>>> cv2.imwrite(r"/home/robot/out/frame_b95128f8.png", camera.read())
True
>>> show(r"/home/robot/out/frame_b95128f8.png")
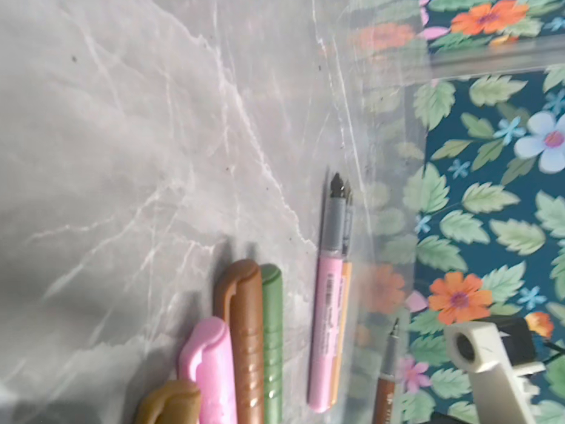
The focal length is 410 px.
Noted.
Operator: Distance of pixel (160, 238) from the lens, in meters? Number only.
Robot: 0.103
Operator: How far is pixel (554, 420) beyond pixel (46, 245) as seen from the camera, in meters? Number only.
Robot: 0.655
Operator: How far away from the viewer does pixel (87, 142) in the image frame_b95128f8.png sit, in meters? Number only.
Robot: 0.078
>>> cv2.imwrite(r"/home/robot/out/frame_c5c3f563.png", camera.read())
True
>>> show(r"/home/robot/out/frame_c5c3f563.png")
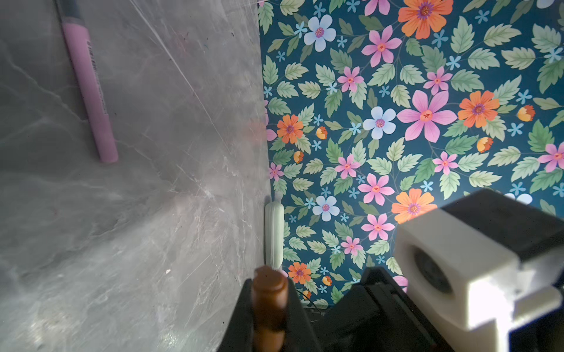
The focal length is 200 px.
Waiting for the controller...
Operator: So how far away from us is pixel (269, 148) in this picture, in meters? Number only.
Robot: 0.678
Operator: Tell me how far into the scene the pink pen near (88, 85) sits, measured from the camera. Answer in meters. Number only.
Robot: 0.126
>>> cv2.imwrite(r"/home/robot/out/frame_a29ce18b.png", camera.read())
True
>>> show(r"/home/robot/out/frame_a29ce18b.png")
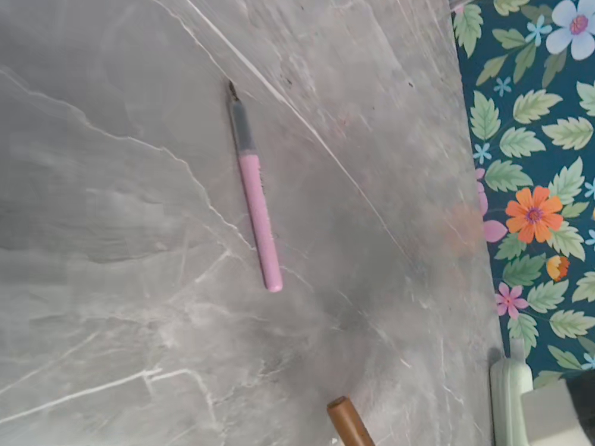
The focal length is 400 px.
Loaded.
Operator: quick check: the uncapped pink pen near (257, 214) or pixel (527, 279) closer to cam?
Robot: uncapped pink pen near (257, 214)
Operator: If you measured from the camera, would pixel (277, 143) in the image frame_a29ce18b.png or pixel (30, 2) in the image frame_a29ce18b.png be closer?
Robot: pixel (30, 2) in the image frame_a29ce18b.png
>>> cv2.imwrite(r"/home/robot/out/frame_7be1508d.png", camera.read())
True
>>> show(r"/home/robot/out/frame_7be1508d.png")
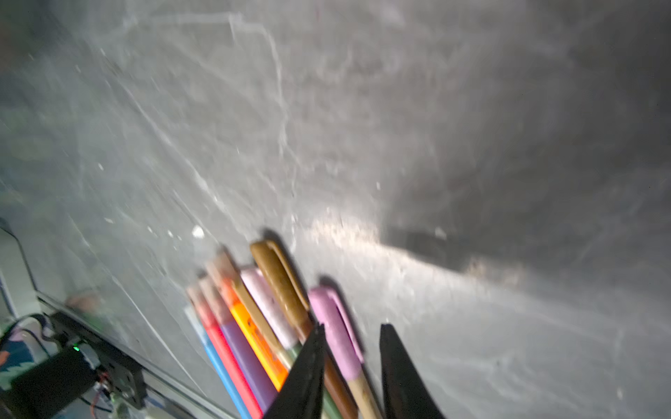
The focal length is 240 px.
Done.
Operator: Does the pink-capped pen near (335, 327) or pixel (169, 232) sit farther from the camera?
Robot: pixel (169, 232)
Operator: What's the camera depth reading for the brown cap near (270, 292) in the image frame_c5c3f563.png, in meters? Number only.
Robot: 0.068
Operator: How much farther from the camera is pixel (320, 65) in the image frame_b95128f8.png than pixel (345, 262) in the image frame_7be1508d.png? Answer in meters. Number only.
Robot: 0.082
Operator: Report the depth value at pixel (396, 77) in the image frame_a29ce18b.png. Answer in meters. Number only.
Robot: 0.457
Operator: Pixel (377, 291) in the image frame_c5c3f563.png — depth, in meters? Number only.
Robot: 0.138
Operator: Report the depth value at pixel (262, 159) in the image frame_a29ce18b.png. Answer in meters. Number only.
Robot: 0.277
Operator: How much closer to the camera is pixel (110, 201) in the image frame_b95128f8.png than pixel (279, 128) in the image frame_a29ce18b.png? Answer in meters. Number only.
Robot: 0.211
